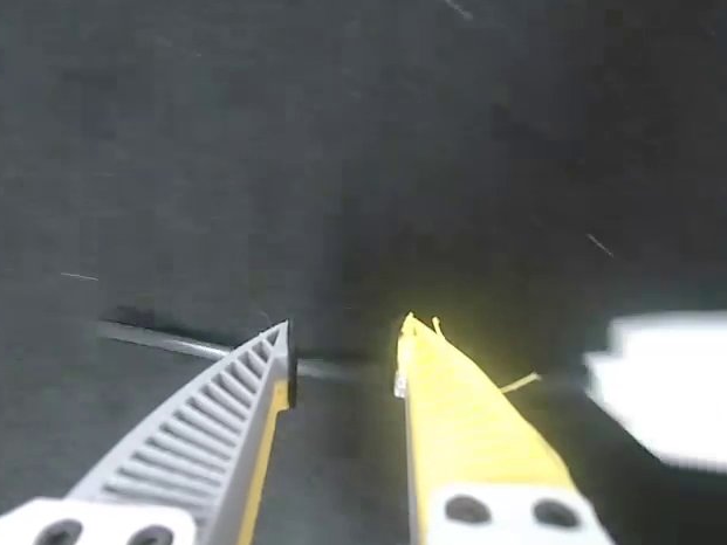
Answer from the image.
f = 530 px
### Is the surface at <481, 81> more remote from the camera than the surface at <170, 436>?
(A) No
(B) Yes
B

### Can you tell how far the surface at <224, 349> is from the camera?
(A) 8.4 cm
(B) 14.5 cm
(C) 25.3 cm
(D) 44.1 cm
B

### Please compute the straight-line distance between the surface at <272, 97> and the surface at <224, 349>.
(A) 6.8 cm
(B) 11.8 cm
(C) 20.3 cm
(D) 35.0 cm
A

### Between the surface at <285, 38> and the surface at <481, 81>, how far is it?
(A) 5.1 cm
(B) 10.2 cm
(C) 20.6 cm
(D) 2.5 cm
A

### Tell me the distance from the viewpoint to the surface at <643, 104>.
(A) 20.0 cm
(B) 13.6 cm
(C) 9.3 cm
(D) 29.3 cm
B

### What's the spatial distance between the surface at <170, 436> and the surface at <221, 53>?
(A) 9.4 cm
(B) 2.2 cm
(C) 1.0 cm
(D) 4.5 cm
A

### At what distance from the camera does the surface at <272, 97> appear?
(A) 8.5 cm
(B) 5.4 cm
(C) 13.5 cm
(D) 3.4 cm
C

